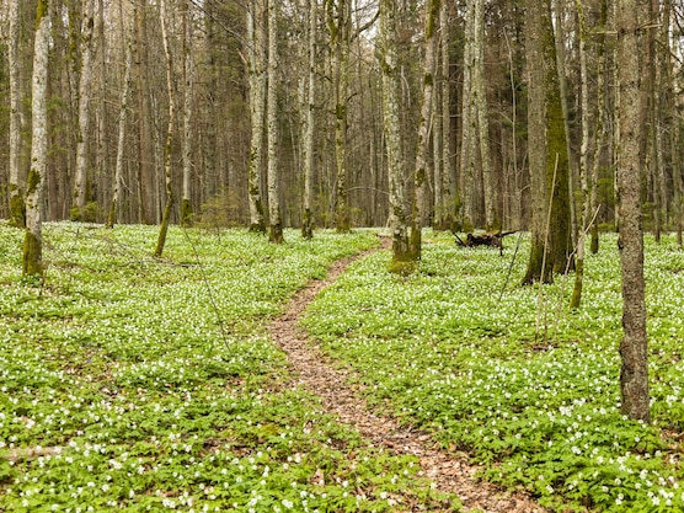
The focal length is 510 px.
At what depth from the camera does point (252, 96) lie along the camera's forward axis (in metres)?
31.8

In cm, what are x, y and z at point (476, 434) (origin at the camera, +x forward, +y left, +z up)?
(731, -194, -257)

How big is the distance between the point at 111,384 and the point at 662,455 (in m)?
8.61

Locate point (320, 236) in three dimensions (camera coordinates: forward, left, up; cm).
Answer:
(3152, 131, 121)

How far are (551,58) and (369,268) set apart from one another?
9.97m

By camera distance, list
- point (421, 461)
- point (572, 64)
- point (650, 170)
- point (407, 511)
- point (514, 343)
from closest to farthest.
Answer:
point (407, 511) < point (421, 461) < point (514, 343) < point (650, 170) < point (572, 64)

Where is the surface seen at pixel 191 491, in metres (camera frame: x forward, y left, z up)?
(6.16, 1.80, -2.80)

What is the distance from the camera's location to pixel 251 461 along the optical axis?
667 cm

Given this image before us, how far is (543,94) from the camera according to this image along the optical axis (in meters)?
15.5

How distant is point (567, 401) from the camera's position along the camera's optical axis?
25.3 feet

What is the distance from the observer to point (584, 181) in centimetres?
2335

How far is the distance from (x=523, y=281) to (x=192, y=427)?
463 inches

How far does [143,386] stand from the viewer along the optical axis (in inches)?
365

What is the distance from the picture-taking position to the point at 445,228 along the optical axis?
35.8 meters

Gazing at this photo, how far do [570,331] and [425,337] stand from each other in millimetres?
3156

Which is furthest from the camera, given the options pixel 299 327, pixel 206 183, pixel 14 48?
pixel 206 183

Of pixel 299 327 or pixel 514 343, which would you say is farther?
pixel 299 327

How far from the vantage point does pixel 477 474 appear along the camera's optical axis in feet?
21.8

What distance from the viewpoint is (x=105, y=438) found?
7.22 meters

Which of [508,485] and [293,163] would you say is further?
[293,163]

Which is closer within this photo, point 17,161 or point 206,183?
point 17,161

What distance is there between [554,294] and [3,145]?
55965mm

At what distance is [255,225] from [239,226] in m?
4.72
